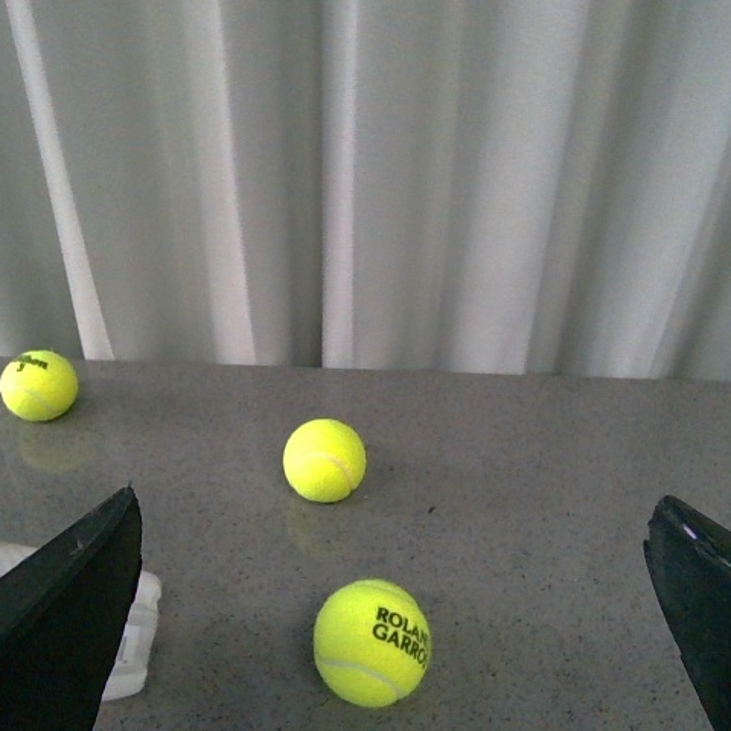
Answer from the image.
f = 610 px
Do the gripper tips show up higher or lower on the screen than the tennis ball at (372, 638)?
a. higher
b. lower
a
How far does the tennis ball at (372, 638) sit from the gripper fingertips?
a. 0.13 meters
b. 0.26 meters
b
